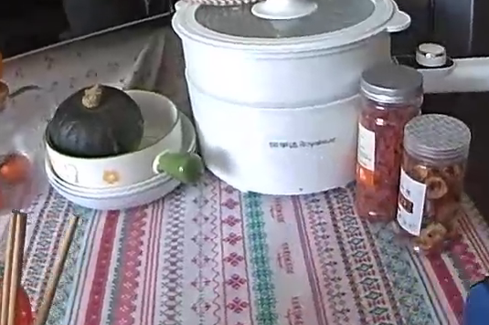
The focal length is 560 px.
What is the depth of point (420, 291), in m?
0.45
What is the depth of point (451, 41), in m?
0.69
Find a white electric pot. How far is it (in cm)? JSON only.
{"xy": [276, 69], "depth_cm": 49.9}
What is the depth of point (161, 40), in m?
0.83
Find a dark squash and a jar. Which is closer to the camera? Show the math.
Dark squash: pixel (99, 123), depth ~ 56.4 cm
Jar: pixel (388, 86), depth ~ 47.6 cm
Comparison: 47.6 < 56.4
Closer to the camera: jar
